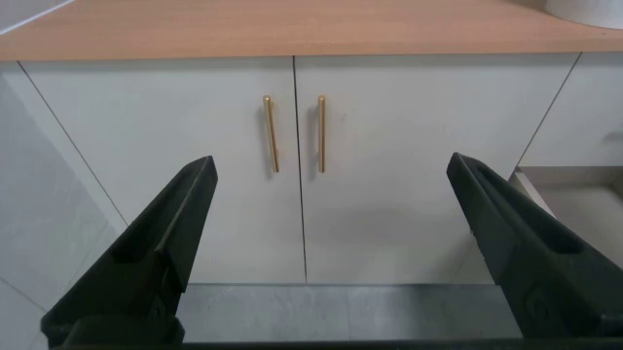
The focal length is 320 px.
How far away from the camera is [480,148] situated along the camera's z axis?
547 millimetres

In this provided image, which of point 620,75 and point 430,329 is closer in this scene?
point 620,75

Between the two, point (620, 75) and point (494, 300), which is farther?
point (494, 300)

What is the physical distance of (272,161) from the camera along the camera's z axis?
22.24 inches

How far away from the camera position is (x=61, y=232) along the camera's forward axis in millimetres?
571

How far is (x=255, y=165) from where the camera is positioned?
571 mm

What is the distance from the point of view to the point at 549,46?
0.408 meters

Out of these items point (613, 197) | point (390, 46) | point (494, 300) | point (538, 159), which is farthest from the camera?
point (494, 300)

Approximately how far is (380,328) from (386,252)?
26.9 centimetres

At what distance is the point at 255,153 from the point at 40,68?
32.5 cm

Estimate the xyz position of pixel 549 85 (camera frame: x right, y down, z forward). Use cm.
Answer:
(35.3, -13.6, 46.4)

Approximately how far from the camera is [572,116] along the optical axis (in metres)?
0.504

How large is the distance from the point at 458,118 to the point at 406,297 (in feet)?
2.079

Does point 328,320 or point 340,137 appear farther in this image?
point 328,320

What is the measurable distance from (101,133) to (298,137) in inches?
12.76

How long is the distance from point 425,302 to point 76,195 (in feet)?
3.006

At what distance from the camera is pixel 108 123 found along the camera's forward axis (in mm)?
511

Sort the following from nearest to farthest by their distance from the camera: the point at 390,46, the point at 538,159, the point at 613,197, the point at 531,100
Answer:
1. the point at 390,46
2. the point at 531,100
3. the point at 538,159
4. the point at 613,197

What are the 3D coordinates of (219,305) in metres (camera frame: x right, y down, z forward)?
(-0.263, 0.376, 0.930)

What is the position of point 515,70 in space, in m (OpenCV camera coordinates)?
(0.291, -0.151, 0.446)

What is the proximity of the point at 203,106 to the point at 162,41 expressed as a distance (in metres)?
0.102

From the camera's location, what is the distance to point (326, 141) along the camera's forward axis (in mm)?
533

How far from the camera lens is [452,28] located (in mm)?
438
